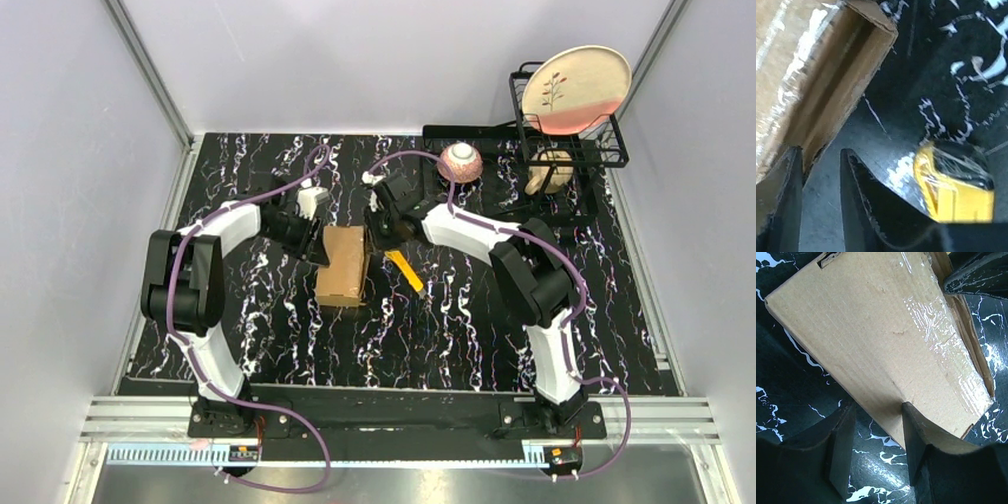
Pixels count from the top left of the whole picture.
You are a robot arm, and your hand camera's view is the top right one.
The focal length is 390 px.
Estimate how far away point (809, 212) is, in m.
0.202
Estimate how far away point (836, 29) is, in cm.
12.5
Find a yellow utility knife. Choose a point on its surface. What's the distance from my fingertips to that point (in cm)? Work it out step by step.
Where the fingertips would meet: at (820, 155), depth ~ 14.9 cm
Yellow utility knife: at (956, 180), depth ~ 15.8 cm
Ahead = object depth - fingertip depth = 15.8 - 14.9 = 0.9 cm
Right of the fingertips ~ 5.5 cm
Down from the fingertips ~ 1.1 cm
Total distance = sqrt(ahead**2 + right**2 + down**2) = sqrt(0.9**2 + 5.5**2 + 1.1**2) = 5.7 cm
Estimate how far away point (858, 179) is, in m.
0.107
